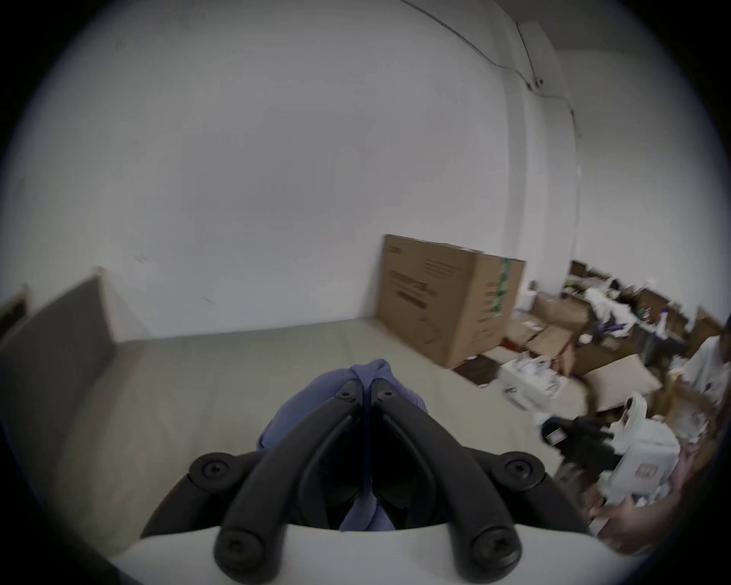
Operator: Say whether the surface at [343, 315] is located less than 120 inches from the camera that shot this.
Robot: yes
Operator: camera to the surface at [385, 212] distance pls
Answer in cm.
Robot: Its depth is about 115.5 centimeters.
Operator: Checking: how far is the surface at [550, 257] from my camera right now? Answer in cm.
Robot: 201.0 centimeters, roughly.
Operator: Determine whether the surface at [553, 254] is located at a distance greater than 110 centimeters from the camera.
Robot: yes
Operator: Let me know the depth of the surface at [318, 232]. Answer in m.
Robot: I'd say 1.011 meters.
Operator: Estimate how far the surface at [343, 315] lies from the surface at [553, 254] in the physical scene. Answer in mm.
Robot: Around 2610 millimeters.
